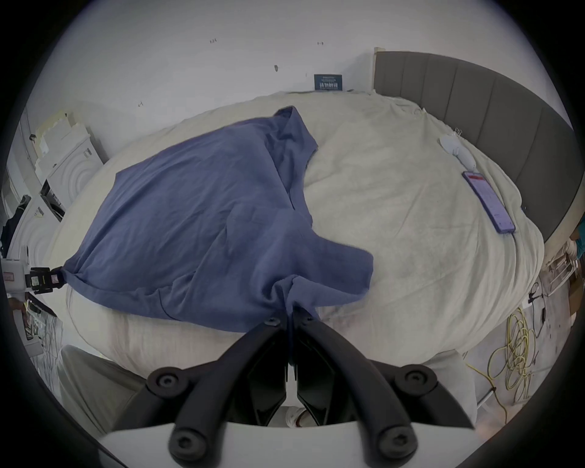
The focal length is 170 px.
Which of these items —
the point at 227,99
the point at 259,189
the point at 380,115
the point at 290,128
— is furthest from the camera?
the point at 227,99

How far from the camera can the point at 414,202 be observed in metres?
0.209

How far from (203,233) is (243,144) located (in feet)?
0.612

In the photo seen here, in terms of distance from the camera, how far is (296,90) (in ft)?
2.720

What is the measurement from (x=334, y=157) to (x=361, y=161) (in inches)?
1.93

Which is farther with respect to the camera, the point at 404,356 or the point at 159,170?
the point at 159,170

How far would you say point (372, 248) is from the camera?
0.178 m

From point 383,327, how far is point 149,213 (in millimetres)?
379

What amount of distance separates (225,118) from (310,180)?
52.3 cm

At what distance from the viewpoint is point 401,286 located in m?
0.150

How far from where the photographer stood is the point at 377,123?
357 millimetres

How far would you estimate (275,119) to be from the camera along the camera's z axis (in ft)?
1.102

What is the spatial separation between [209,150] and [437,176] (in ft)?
1.520

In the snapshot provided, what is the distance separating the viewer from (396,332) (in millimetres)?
130

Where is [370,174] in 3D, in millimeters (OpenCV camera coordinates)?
(123, -95, 247)

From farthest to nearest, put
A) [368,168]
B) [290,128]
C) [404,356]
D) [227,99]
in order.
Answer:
[227,99]
[290,128]
[368,168]
[404,356]

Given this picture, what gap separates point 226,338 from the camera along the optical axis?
0.484 feet

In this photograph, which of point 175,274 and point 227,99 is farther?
point 227,99

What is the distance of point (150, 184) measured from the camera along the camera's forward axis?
285mm

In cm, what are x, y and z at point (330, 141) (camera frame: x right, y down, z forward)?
(7.5, -18.7, 31.1)

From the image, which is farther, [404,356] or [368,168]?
[368,168]

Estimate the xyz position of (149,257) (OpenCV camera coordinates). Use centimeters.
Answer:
(-20.0, 3.2, 18.6)

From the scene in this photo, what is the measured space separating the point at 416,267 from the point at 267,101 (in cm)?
86.1
